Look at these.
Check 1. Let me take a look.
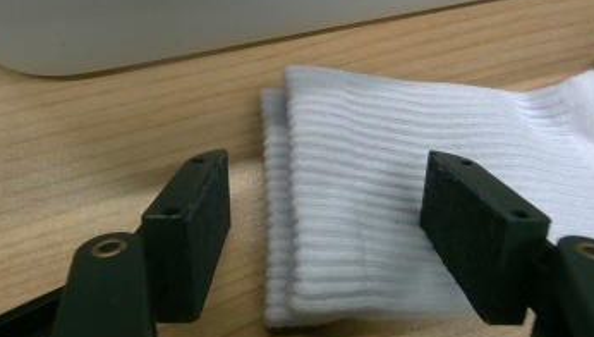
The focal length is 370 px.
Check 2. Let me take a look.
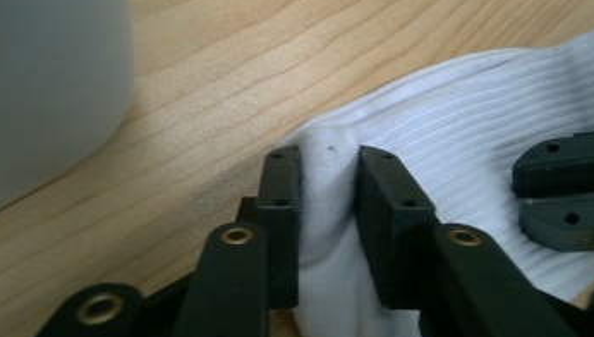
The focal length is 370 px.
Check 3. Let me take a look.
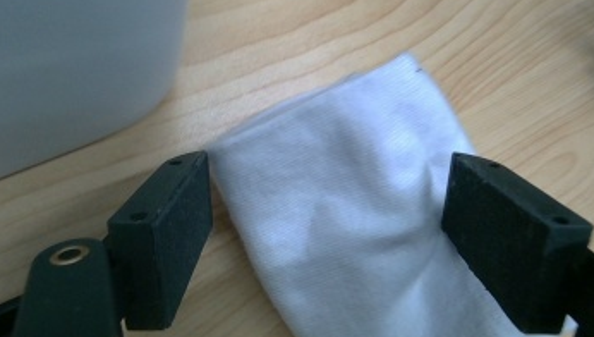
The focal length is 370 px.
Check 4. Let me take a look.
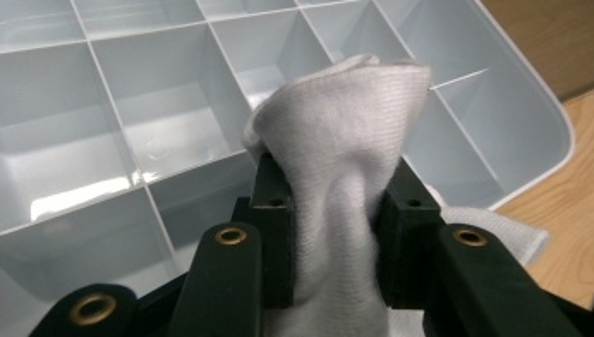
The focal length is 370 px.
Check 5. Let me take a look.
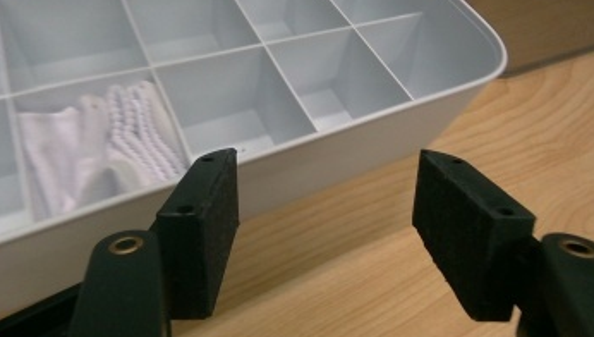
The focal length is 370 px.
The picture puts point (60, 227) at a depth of 15 cm.
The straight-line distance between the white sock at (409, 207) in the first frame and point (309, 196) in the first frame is 4 cm.
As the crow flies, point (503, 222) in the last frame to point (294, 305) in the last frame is 21 cm.
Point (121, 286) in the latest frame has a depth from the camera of 6 cm.
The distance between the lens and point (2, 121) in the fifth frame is 21 cm.
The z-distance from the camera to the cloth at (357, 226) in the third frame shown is 14 cm.
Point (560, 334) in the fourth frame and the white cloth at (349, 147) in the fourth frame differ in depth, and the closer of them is point (560, 334) in the fourth frame.
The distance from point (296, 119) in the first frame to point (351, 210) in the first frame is 4 cm.
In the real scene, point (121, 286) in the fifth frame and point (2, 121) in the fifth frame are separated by 21 cm, point to point.
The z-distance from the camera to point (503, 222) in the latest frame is 7 cm.
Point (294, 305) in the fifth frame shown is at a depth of 26 cm.
